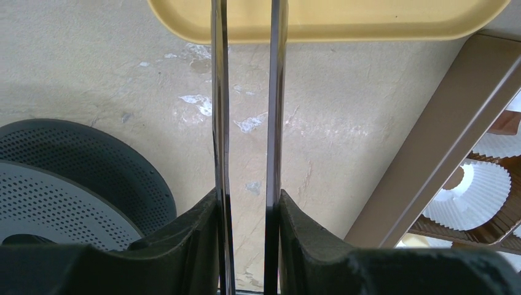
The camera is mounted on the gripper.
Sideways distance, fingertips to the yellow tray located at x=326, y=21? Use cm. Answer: 4.9 centimetres to the right.
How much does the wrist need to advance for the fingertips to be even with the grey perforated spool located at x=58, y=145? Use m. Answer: 0.081 metres.
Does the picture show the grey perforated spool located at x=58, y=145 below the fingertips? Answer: No.
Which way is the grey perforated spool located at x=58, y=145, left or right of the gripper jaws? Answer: Left.
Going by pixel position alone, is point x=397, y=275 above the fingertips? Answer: No.
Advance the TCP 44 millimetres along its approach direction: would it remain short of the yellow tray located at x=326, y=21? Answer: Yes.
